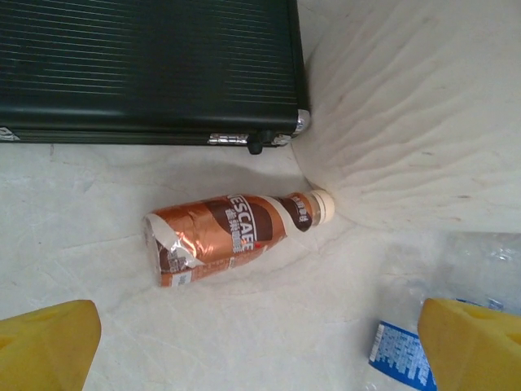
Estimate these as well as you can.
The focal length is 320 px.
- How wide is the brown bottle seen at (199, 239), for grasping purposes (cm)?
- 5.3 cm
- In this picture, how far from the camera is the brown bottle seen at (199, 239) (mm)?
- 222 mm
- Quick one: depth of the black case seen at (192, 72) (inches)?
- 9.4 in
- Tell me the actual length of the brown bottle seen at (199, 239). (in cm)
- 16.5 cm
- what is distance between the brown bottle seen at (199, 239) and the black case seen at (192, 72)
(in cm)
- 12.4 cm
